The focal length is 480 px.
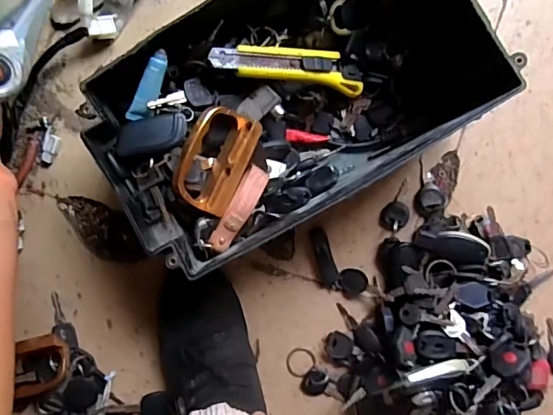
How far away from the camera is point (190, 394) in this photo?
46.9 centimetres

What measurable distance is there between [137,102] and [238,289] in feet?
0.758

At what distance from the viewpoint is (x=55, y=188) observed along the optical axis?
527 millimetres

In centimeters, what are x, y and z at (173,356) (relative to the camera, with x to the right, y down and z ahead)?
(-10.7, 15.4, 49.2)

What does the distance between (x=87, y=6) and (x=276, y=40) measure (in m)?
0.199

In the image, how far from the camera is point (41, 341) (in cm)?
49.3

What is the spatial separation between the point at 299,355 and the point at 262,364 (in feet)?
0.137

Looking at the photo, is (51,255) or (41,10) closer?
(41,10)

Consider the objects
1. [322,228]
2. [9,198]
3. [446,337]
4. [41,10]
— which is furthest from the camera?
[322,228]

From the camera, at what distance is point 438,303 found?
0.494 m

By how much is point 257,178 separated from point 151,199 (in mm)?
102

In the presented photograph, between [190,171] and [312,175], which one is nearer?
[190,171]

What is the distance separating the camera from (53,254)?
529 mm

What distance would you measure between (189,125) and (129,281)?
8.01 inches

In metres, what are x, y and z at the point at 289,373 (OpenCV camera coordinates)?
(0.013, 0.185, 0.538)

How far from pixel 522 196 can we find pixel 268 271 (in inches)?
11.44

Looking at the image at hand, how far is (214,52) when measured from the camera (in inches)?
17.21

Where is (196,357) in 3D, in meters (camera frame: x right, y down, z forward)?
(-0.079, 0.147, 0.472)

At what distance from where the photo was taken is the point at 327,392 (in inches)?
21.27

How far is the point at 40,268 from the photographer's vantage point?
1.730ft

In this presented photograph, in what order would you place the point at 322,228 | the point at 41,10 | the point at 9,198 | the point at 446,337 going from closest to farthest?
the point at 9,198, the point at 41,10, the point at 446,337, the point at 322,228

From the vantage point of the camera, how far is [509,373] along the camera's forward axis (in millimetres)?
469
